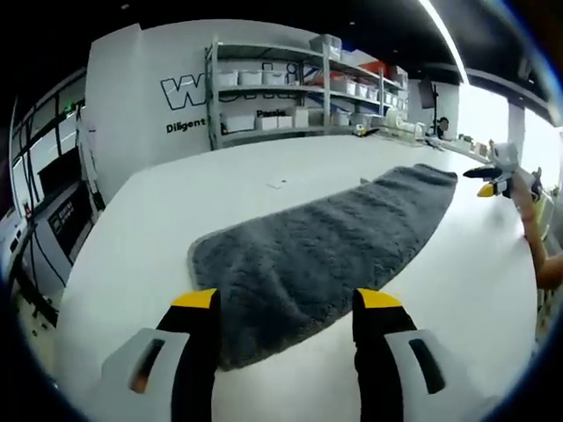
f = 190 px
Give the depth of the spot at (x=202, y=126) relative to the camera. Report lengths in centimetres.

about 210.2 cm

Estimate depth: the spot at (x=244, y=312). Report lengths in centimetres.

about 13.8 cm

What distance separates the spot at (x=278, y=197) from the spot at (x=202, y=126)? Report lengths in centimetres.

about 232.7 cm

